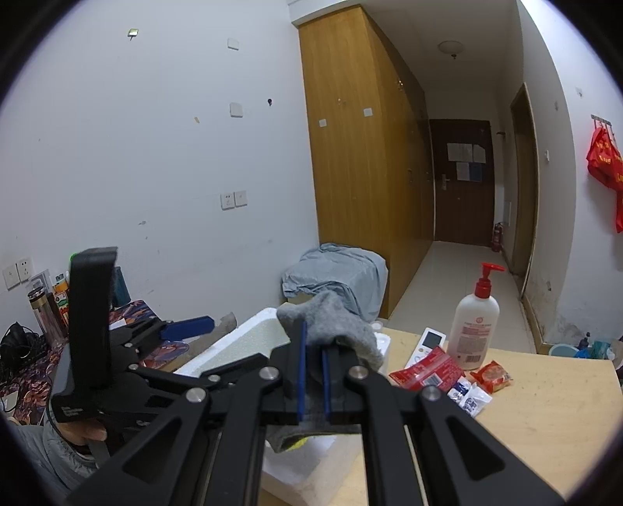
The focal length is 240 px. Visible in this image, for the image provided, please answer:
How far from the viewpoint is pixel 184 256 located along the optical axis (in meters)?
1.026

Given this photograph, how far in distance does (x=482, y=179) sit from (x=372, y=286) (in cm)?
301.6

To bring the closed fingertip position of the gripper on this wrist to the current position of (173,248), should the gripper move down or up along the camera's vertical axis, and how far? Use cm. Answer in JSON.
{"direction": "up", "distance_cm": 11.4}

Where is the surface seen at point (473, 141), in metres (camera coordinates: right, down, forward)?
(2.516, -1.933, 2.723)

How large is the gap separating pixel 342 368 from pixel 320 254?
167.6 cm

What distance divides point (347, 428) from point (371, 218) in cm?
161.8

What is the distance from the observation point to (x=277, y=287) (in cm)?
159.4

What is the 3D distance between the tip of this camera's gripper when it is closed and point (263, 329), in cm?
18.5

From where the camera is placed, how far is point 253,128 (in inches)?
48.40

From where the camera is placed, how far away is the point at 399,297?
2.030 meters

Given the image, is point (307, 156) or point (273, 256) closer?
point (273, 256)

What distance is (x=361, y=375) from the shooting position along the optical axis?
77 millimetres

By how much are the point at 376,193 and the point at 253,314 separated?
112.7 centimetres

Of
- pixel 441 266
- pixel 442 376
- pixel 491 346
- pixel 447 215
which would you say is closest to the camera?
pixel 442 376

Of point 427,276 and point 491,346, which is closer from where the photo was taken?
point 491,346

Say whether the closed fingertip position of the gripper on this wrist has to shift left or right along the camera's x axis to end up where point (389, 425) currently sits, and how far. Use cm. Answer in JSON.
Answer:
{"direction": "right", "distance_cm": 2.0}

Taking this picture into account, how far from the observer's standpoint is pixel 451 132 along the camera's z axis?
2.877m

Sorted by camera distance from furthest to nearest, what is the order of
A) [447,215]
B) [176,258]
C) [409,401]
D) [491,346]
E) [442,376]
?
[447,215] → [491,346] → [176,258] → [442,376] → [409,401]

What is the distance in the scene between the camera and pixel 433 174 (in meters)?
3.321

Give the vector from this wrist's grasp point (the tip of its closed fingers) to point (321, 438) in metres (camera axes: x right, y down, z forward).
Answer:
(0.006, 0.085, 0.006)

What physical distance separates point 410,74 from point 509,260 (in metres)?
2.660

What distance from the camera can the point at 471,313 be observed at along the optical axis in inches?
12.21

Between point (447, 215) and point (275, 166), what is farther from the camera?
point (447, 215)

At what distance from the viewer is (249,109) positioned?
1168 millimetres

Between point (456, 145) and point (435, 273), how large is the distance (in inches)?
86.78

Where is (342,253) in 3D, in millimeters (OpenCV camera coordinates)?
(215, -86, 1714)

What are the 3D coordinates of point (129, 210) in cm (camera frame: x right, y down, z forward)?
(-76.7, -23.0, 76.6)
